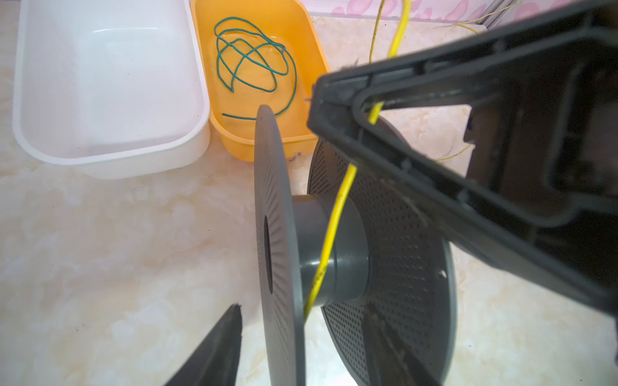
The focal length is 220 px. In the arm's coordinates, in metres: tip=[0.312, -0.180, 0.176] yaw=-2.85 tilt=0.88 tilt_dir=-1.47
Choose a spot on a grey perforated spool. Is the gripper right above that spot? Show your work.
Grey perforated spool: pixel (410, 287)
Where the gripper would land: (299, 318)
Offset right in the picture ≈ 0.059 m
Offset up in the picture ≈ 0.011 m
Picture right, in the arm's axes = (cos(yaw), sin(yaw)) = (cos(-2.85), sin(-2.85)) = (-0.958, -0.287)
Picture up, in the arm's axes = (-sin(yaw), cos(yaw)) = (0.287, -0.958)
Move = offset right × picture right + offset up × picture up = 0.059 × (-0.958, -0.287) + 0.011 × (0.287, -0.958) = (-0.053, -0.027) m
Goal = tip + move = (0.312, -0.180) + (-0.053, -0.027) = (0.259, -0.207) m
Distance to move = √((-0.053)² + (-0.027)²) = 0.059 m
Lined up (within 0.02 m)? 0.059 ≥ 0.02, so no
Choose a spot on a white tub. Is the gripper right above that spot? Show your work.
White tub: pixel (112, 106)
Where the gripper would land: (299, 318)
Offset right in the picture ≈ -0.205 m
Offset up in the picture ≈ 0.216 m
Picture right, in the arm's axes = (cos(yaw), sin(yaw)) = (cos(-2.85), sin(-2.85)) = (-0.958, -0.287)
Picture up, in the arm's axes = (-sin(yaw), cos(yaw)) = (0.287, -0.958)
Move = offset right × picture right + offset up × picture up = -0.205 × (-0.958, -0.287) + 0.216 × (0.287, -0.958) = (0.258, -0.148) m
Goal = tip + move = (0.312, -0.180) + (0.258, -0.148) = (0.570, -0.328) m
Distance to move = √(0.258² + (-0.148)²) = 0.297 m
Lined up (within 0.02 m)? 0.297 ≥ 0.02, so no
